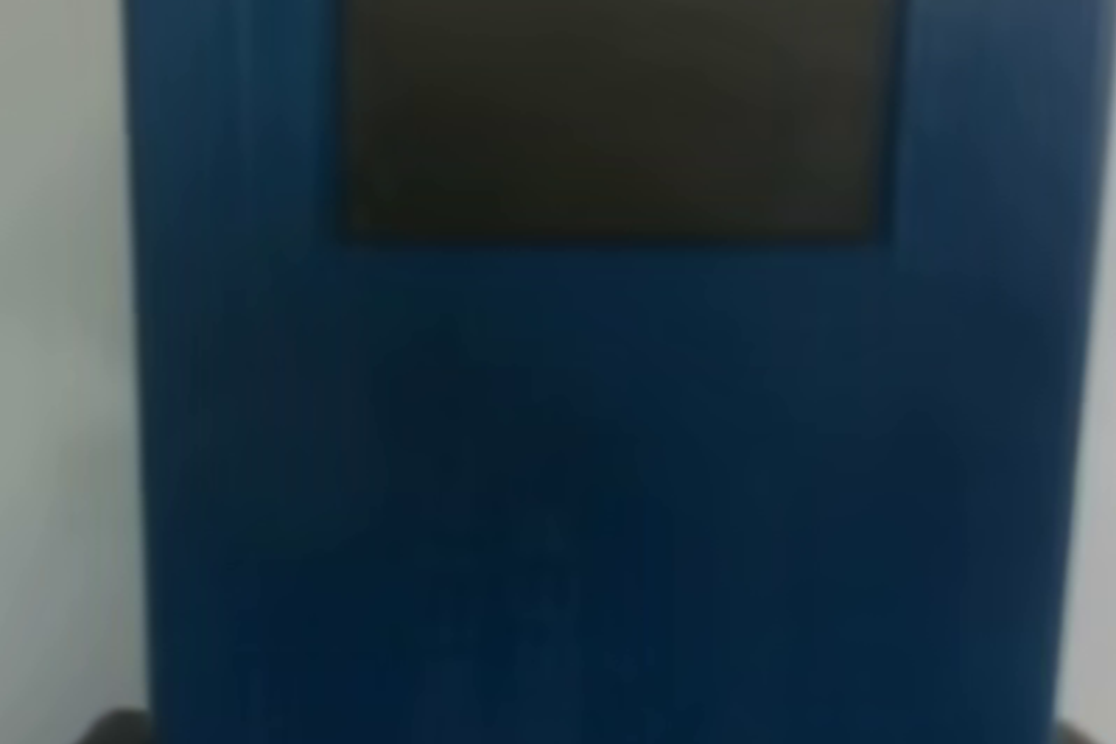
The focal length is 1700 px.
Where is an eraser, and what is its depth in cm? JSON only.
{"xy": [611, 479], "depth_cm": 9.4}
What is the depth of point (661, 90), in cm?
9.0
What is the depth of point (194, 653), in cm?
9.8
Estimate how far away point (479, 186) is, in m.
0.092
